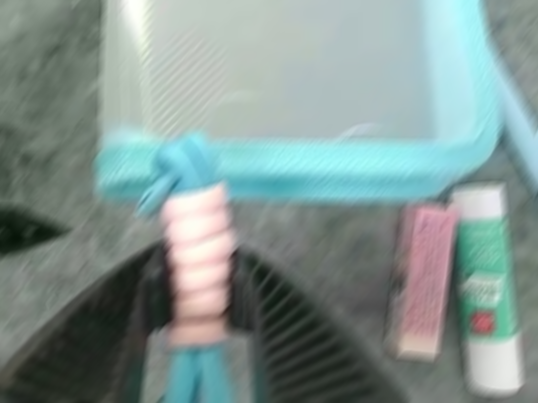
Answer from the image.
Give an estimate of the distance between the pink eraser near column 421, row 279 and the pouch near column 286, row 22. about 4.5 inches
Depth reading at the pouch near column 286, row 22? about 8.6 inches
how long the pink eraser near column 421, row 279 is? about 2.3 inches
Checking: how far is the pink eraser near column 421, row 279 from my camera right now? about 8.3 inches
